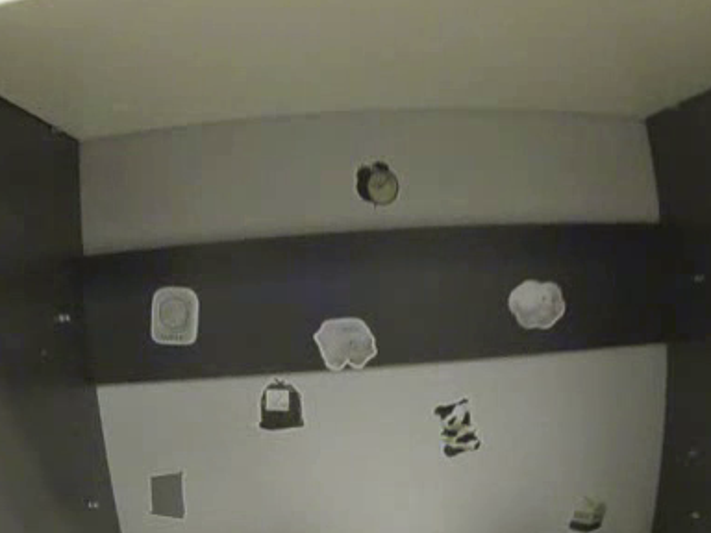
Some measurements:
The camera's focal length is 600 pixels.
<question>Ranking the point at (443, 228) and the point at (65, 483) by distance from the camera, which comes out farther?</question>
<answer>The point at (443, 228)</answer>
<question>From the viewpoint of this shot, is the point at (408, 382) under 20 cm away? Reply YES or NO.</question>
<answer>NO</answer>
<question>Find the distance between the point at (610, 174) and the camera.</question>
<answer>48.7 cm</answer>
